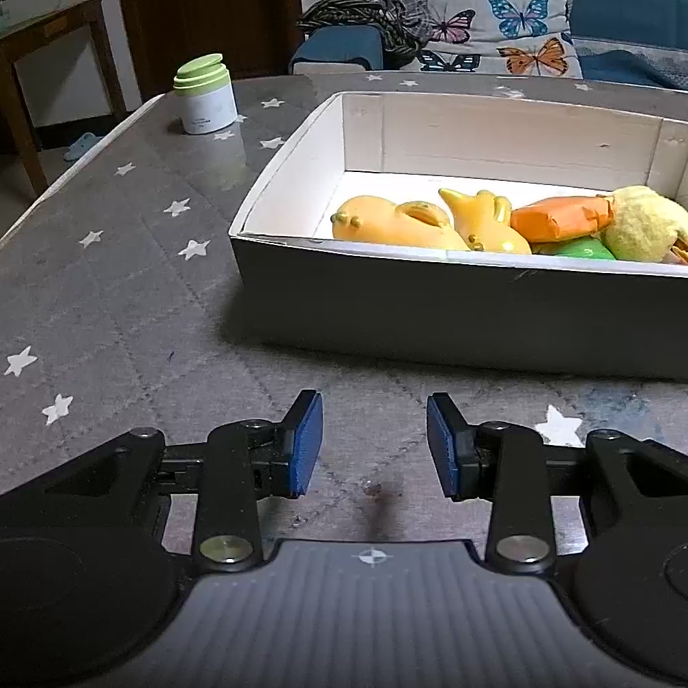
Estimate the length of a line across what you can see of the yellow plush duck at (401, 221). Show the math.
Physical span ~ 6.4 cm
Edge pixels: (332, 215), (451, 226)
Span in the image = sqrt((451 - 332)**2 + (226 - 215)**2) = 120 px
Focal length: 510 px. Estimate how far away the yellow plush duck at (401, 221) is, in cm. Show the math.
Depth = focal length * physical span / span in the image = 510 * 6.4 / 120 = 27.2 cm
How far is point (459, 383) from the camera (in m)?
0.241
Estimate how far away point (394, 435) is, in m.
0.221
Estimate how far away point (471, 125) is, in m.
0.355
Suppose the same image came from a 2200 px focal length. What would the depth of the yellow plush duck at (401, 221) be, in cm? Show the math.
Depth = focal length * physical span / span in the image = 2200 * 6.4 / 120 = 117.3 cm
